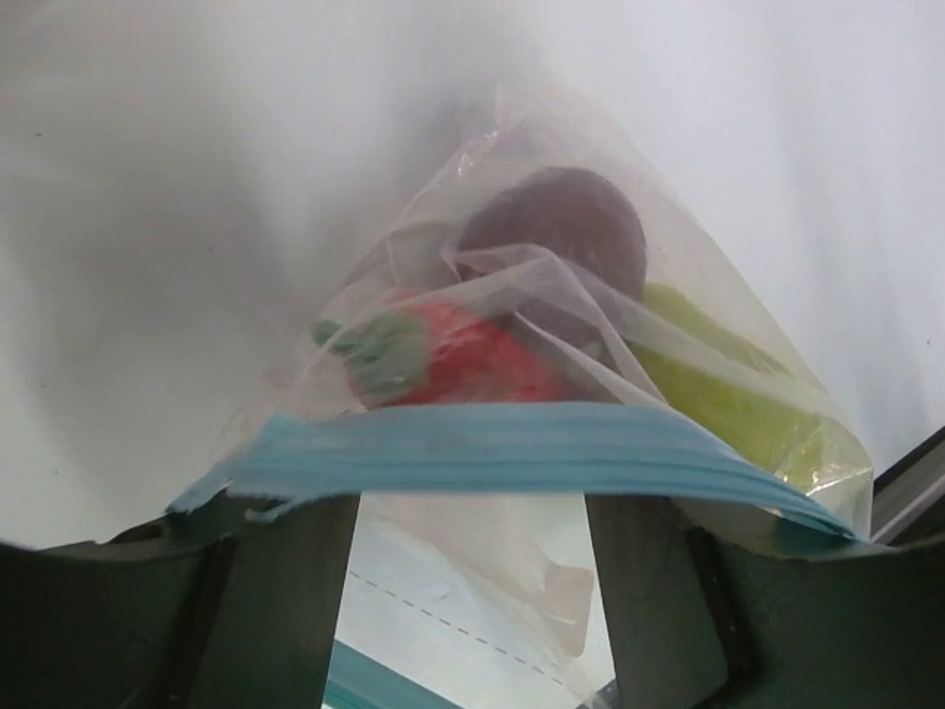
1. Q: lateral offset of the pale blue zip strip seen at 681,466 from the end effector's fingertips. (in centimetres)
right by 4
